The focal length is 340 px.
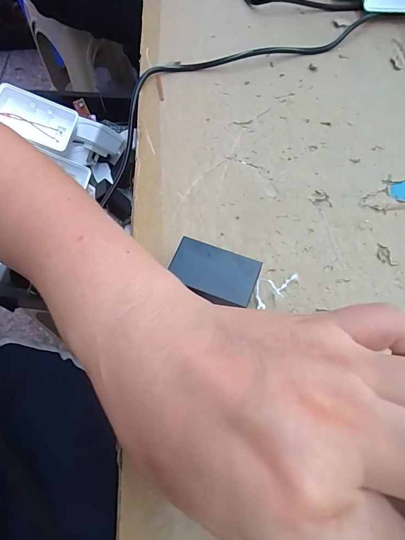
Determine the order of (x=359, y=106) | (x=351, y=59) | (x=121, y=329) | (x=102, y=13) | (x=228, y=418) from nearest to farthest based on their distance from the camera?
(x=228, y=418), (x=121, y=329), (x=359, y=106), (x=351, y=59), (x=102, y=13)

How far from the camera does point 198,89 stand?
0.282 meters

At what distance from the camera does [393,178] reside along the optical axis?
0.237 meters

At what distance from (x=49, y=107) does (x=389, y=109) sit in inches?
14.47

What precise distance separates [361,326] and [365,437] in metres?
0.041

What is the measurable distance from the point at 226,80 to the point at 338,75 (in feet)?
0.312

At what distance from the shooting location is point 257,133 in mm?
258

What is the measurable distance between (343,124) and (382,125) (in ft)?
0.091

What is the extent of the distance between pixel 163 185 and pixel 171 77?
0.397 feet

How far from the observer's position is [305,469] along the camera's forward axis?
3.51 inches

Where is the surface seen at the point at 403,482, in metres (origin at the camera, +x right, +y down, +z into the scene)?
(0.052, 0.054, 0.094)

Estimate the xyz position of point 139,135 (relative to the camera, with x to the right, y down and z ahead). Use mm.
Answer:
(-49, -106, 260)

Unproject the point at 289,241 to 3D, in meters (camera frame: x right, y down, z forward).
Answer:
(0.055, -0.019, 0.217)

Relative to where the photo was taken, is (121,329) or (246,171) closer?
(121,329)

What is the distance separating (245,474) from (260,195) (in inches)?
6.93

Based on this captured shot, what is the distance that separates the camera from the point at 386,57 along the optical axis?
0.289m

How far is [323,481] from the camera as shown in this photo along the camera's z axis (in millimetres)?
89

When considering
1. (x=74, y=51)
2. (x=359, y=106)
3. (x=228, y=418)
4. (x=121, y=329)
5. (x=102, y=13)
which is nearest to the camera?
(x=228, y=418)

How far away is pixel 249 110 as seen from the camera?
0.877 feet

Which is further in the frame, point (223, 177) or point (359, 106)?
point (359, 106)

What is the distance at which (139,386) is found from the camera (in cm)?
11.5

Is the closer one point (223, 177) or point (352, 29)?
point (223, 177)

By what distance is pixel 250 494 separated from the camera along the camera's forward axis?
0.092 m
